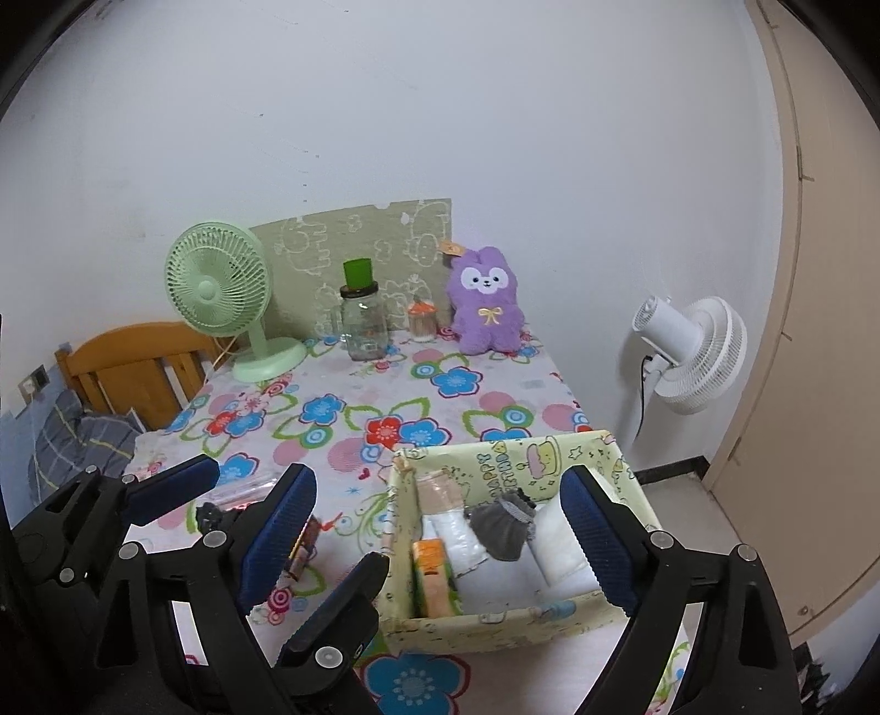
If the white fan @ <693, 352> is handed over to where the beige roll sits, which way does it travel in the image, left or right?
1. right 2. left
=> 2
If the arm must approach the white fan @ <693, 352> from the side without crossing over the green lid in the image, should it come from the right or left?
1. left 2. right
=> 2
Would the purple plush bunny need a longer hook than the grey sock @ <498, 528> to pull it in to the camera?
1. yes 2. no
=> 1
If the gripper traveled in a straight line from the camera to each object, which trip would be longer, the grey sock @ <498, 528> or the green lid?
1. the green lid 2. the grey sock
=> 1
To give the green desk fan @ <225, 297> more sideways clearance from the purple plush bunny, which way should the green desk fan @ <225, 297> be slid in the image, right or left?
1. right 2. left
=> 2
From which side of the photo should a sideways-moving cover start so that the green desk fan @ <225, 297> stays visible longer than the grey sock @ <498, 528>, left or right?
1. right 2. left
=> 1
